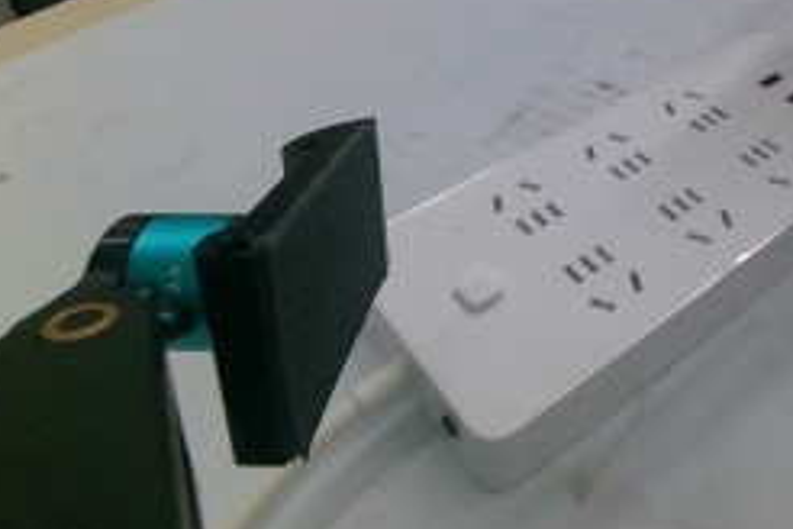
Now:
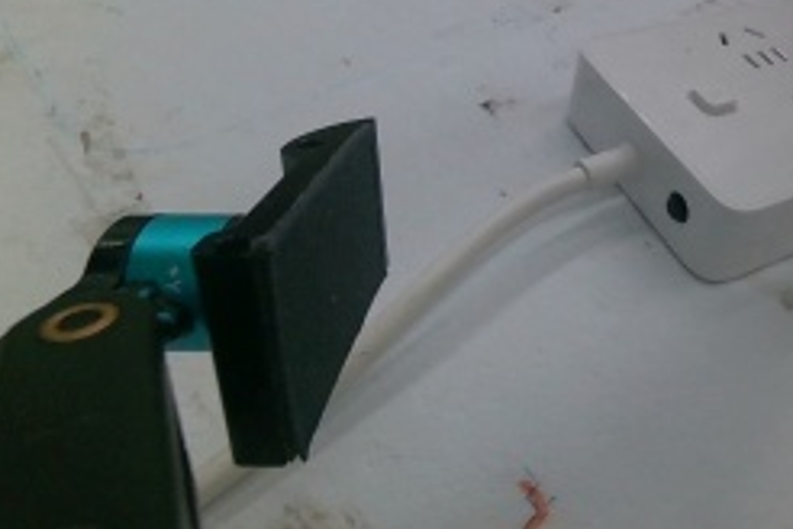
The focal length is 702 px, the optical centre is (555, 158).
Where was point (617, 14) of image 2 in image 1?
[418, 159]
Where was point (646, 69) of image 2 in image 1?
[413, 267]
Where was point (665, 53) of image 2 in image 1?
[434, 239]
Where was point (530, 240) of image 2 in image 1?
[316, 483]
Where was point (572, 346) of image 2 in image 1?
out of view
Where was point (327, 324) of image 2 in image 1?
on the gripper
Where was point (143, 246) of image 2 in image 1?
on the gripper
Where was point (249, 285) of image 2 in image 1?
on the gripper
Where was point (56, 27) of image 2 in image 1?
out of view
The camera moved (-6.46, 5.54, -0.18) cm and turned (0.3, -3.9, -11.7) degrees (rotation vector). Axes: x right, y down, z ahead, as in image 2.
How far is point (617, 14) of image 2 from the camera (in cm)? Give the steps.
Same point in image 1: (418, 159)
Lens distortion: small
Without the rotation = (418, 159) rotated by (-0.3, 3.9, 11.7) degrees = (469, 140)
Shift in x = 469 − 617 = -148 px
Pixels from centre = 469 − 555 = -86 px
Depth = (focal length × move right − pixels from centre × move ahead) / shift = (702 × (-6.46) − (-86) × (-0.18)) / (-148) = (-4534.92 − 15.48) / (-148) = -4550.4 / (-148) = 30.7 cm
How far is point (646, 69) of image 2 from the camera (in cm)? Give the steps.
Same point in image 1: (413, 267)
Lens distortion: small
Without the rotation = (413, 267) rotated by (-0.3, 3.9, 11.7) degrees = (443, 243)
Shift in x = 443 − 646 = -203 px
Pixels from centre = 443 − 555 = -112 px
Depth = (focal length × move right − pixels from centre × move ahead) / shift = (702 × (-6.46) − (-112) × (-0.18)) / (-203) = (-4534.92 − 20.16) / (-203) = -4555.08 / (-203) = 22.4 cm
